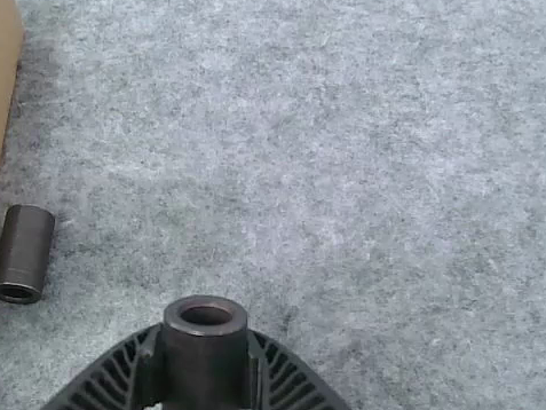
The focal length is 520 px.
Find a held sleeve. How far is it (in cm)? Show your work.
Location: (202, 383)
Endpoints: (151, 381), (248, 381)
Size in pixels = 248 - 151 = 97 px
Physical size: about 2.3 cm
Distance = focal length * physical size / size in pixels = 520 * 2.3 / 97 = 12.3 cm
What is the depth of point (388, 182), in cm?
25.6
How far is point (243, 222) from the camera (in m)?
0.24
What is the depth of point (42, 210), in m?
0.22
